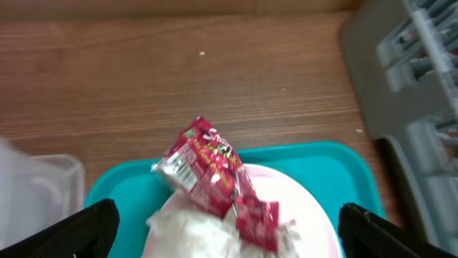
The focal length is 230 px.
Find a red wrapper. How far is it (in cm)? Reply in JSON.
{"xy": [201, 165], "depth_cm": 21.4}
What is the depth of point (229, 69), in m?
0.308
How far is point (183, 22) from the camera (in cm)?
32.6
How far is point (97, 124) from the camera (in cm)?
27.6
